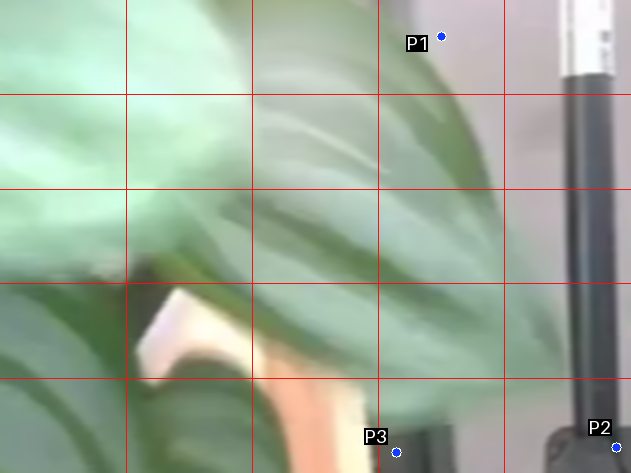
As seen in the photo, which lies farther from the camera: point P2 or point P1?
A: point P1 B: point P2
A

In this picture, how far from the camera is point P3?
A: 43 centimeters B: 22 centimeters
B

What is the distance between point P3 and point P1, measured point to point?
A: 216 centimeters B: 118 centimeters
B

